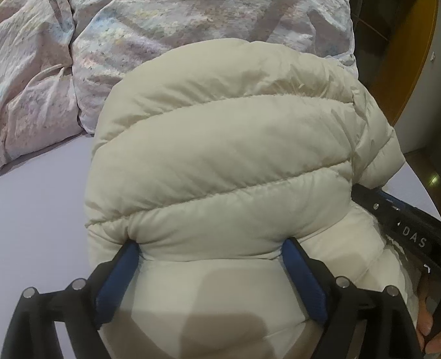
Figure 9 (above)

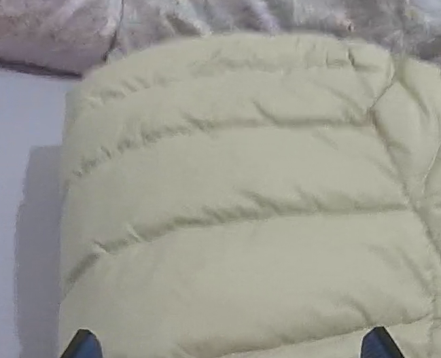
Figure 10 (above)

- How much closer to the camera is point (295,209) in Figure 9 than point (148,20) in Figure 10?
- 23.8 cm
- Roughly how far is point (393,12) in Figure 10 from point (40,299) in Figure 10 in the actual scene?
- 38.6 cm
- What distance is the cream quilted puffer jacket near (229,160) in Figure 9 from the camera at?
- 9.1 cm
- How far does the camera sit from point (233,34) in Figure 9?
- 22.3 cm
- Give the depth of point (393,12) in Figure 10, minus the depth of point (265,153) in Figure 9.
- 27.3 cm
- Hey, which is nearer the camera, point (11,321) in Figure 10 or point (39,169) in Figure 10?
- point (11,321) in Figure 10
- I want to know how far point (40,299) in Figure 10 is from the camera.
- 18.9 cm
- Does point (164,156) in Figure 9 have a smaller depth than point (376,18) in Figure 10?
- yes
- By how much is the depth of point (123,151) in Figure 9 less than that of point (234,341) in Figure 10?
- 2.6 cm
